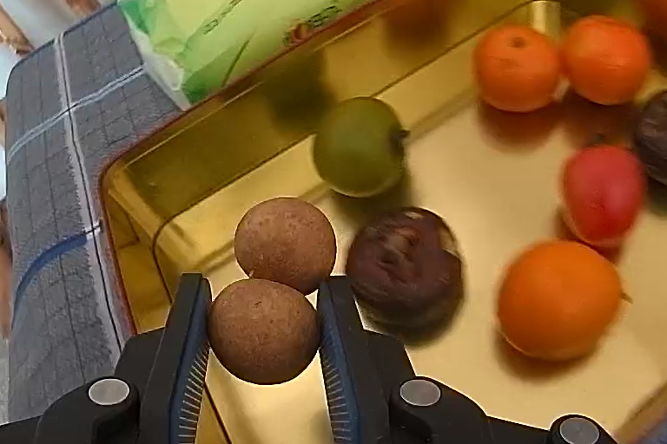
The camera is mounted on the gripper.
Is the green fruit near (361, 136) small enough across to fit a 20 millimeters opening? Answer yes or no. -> no
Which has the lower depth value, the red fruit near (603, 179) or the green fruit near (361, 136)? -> the red fruit
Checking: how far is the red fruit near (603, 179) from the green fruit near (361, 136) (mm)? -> roughly 88 millimeters
